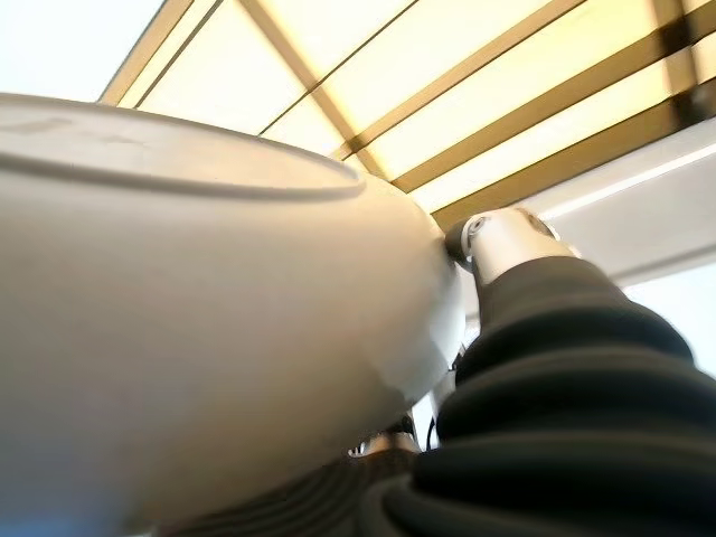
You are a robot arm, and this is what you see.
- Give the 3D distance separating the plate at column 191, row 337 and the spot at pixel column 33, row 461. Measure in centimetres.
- 2.8 centimetres
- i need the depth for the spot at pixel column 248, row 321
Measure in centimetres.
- 6.3 centimetres
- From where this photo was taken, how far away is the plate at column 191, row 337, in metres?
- 0.058 metres
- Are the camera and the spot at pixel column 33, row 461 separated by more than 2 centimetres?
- Yes
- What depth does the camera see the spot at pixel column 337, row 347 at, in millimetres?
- 72 millimetres
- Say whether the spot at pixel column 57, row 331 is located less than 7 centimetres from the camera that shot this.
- Yes
